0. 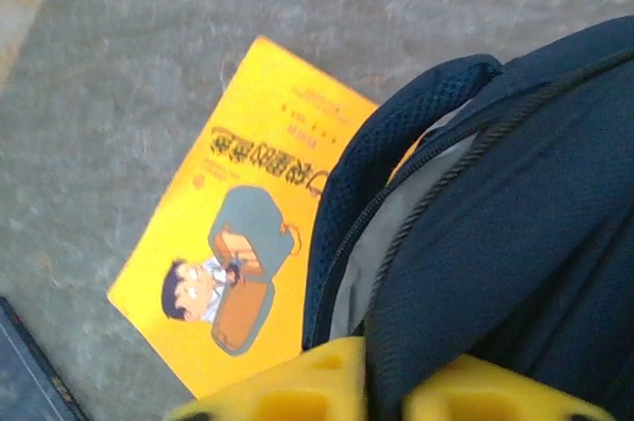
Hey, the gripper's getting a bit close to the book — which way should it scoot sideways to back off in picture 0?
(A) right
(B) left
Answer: A
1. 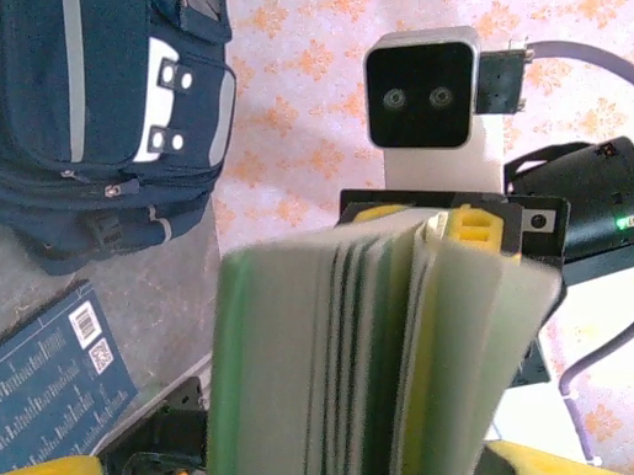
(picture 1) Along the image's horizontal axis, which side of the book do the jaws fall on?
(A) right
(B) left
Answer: A
